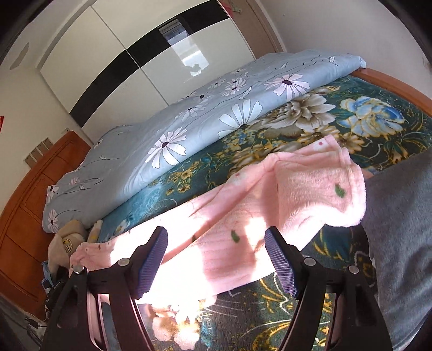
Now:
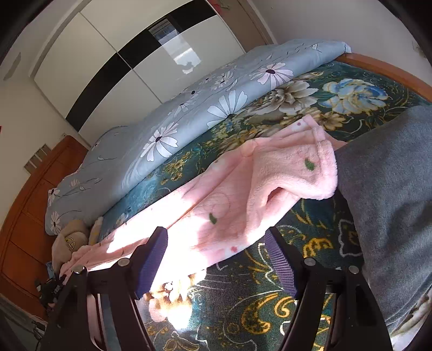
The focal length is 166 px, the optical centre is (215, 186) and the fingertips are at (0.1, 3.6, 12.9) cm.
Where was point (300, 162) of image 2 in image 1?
[330, 187]
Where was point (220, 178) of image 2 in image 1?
[241, 193]
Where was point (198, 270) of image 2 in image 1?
[209, 296]
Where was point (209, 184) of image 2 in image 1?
[229, 199]
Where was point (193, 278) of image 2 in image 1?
[202, 302]
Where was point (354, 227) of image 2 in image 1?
[372, 263]
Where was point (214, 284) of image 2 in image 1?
[225, 310]
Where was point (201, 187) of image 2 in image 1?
[220, 201]
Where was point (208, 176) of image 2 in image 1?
[228, 191]
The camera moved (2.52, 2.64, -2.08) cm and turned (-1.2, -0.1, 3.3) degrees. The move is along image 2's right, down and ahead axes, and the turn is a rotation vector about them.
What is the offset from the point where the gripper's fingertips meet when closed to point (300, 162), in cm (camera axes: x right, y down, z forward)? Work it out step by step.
Match in image 1: (330, 187)
Lens distortion: too large to triangulate
Depth by eye: about 16.7 cm
Right of the camera: about 9.6 cm
Down from the camera: about -2.7 cm
Offset = (right, down, depth) - fingertips = (9.6, -2.7, 16.7) - (0.1, 3.6, 12.9) = (9.5, -6.3, 3.8) cm
Between the fingers? no
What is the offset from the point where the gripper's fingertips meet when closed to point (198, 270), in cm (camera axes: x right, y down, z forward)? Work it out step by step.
Match in image 1: (209, 296)
Lens distortion: too large to triangulate
Depth by eye: about 22.3 cm
Right of the camera: about -2.5 cm
Down from the camera: about 12.5 cm
Offset = (right, down, depth) - fingertips = (-2.5, 12.5, 22.3) - (0.1, 3.6, 12.9) = (-2.6, 8.9, 9.4) cm
Between the fingers? no
